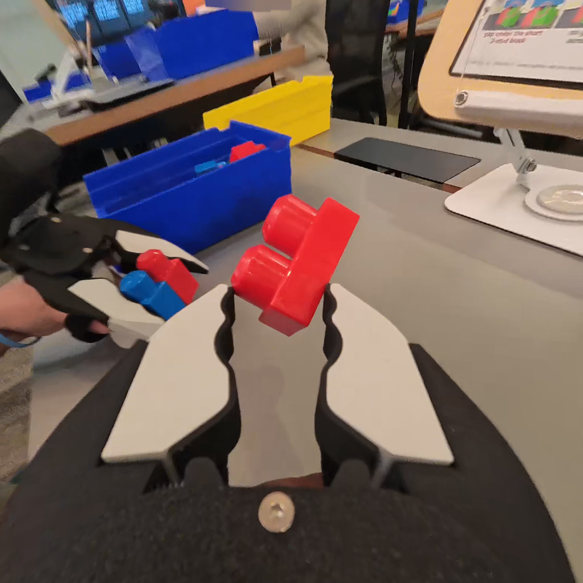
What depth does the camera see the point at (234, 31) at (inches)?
31.4 inches
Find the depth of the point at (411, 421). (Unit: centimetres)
6.8 centimetres
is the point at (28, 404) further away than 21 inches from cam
yes
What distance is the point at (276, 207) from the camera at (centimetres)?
13.7 centimetres
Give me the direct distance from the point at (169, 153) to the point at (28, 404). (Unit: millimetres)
1377 millimetres
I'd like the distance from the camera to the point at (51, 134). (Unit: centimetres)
59.6 centimetres
